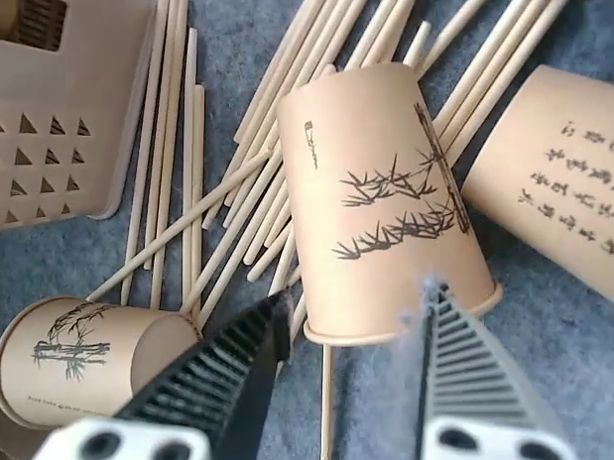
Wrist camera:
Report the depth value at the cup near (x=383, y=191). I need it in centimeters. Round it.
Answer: roughly 14 cm
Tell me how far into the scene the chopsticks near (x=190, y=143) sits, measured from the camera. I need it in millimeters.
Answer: roughly 238 mm
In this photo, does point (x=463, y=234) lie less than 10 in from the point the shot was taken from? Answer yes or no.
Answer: yes
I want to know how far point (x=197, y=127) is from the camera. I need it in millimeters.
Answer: roughly 236 mm
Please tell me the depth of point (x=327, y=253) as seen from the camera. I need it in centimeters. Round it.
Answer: roughly 15 cm
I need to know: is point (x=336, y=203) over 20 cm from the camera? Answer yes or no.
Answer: no
